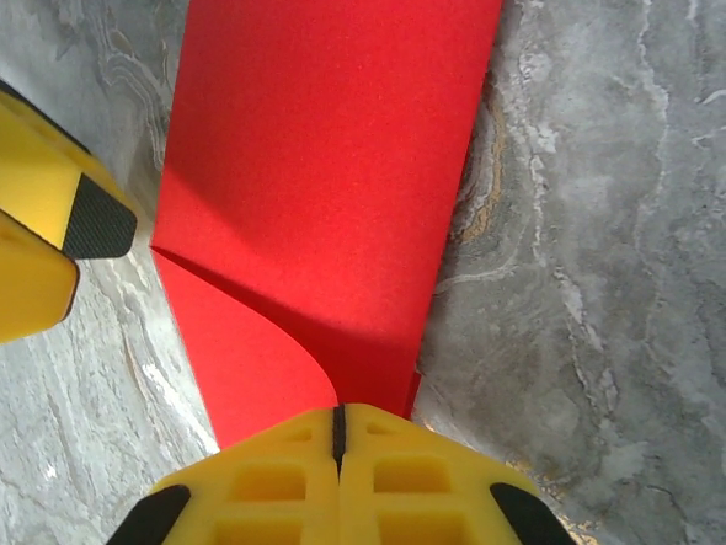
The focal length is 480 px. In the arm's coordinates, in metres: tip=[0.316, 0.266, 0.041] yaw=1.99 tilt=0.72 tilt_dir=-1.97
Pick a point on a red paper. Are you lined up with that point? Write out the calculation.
Red paper: at (334, 70)
Where the gripper would land if it went straight down: (392, 402)
Error right in the image ≈ -0.013 m
Error up in the image ≈ 0.084 m
Image right, in the arm's axes = (cos(yaw), sin(yaw)) = (cos(1.99), sin(1.99)) = (-0.407, 0.913)
Image up, in the arm's axes = (-sin(yaw), cos(yaw)) = (-0.913, -0.407)
Move = error right × image right + error up × image up = -0.013 × (-0.407, 0.913) + 0.084 × (-0.913, -0.407) = (-0.071, -0.046) m
Target = tip + move = (0.316, 0.266) + (-0.071, -0.046) = (0.245, 0.220) m
Length of the move = √((-0.071)² + (-0.046)²) = 0.085 m
Lined up (within 0.02 m)? 0.085 ≥ 0.02, so no
